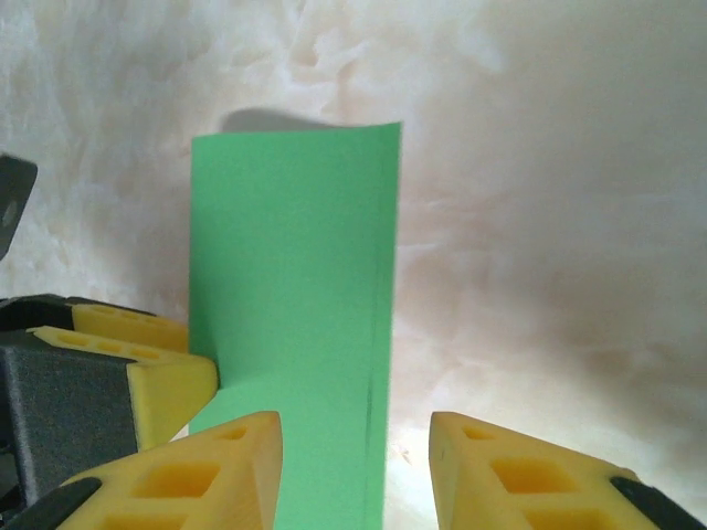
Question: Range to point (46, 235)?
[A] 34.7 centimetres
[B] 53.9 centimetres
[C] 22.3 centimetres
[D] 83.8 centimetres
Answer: [A]

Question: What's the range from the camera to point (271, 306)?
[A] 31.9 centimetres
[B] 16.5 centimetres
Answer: [B]

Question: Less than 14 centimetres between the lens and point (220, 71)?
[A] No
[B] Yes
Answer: [A]

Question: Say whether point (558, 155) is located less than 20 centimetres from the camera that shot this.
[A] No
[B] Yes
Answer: [B]

